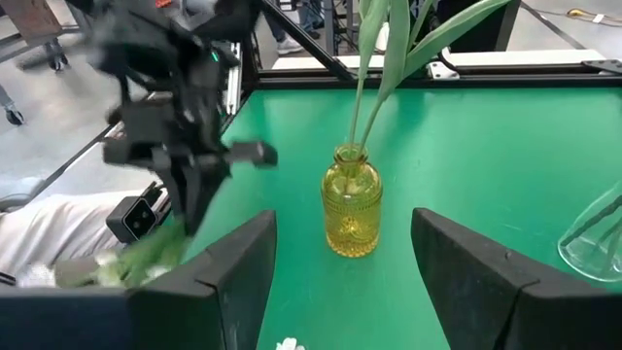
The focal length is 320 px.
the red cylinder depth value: not found
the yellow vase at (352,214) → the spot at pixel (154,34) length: 24.6 centimeters
